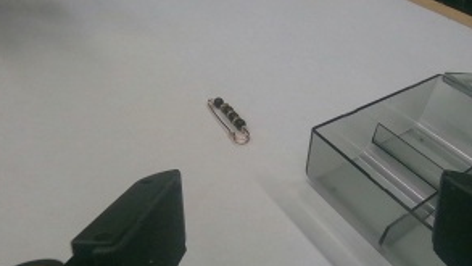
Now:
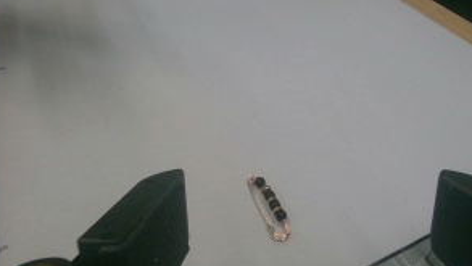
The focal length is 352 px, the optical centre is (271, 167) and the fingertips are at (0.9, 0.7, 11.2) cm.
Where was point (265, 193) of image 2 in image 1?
[224, 109]
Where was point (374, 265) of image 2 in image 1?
[323, 125]
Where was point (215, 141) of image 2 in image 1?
[174, 77]
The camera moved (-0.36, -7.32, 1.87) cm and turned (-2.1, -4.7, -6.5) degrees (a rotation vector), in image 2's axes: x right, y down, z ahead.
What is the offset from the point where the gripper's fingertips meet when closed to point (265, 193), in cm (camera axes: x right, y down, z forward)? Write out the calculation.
In image 1: (224, 109)
Lens distortion: small
With the camera's turn undone = (224, 109) rotated by (2.1, 4.7, 6.5) degrees = (260, 93)
Parallax in y = 93 - 193 = -100 px
Pixels from centre = 93 - 167 = -74 px
Depth = (focal length * move down - pixels from centre * move ahead) / parallax = (352 * (-7.32) - (-74) * 1.87) / (-100) = (-2576.64 - (-138.38)) / (-100) = -2438.26 / (-100) = 24.4 cm
Right of the camera = (x - centre x) * depth / focal length = (265 - 271) * 24.4 / 352 = -0.4 cm
Down from the camera = (y - centre y) * depth / focal length = (193 - 167) * 24.4 / 352 = 1.8 cm
Offset = (right, down, depth) - fingertips = (-0.4, 1.8, 24.4) - (0.9, 0.7, 11.2) = (-1.3, 1.1, 13.2) cm
Between the fingers? no
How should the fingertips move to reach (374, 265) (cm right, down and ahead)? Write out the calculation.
In image 1: (323, 125)
Lens distortion: small
With the camera's turn undone = (323, 125) rotated by (2.1, 4.7, 6.5) degrees = (358, 119)
Parallax in y = 119 - 265 = -146 px
Pixels from centre = 119 - 167 = -48 px
Depth = (focal length * move down - pixels from centre * move ahead) / parallax = (352 * (-7.32) - (-48) * 1.87) / (-146) = (-2576.64 - (-89.76)) / (-146) = -2486.88 / (-146) = 17.0 cm
Right of the camera = (x - centre x) * depth / focal length = (374 - 271) * 17.0 / 352 = 5.0 cm
Down from the camera = (y - centre y) * depth / focal length = (265 - 167) * 17.0 / 352 = 4.7 cm
Offset = (right, down, depth) - fingertips = (5.0, 4.7, 17.0) - (0.9, 0.7, 11.2) = (4.1, 4.0, 5.8) cm
Between the fingers? no
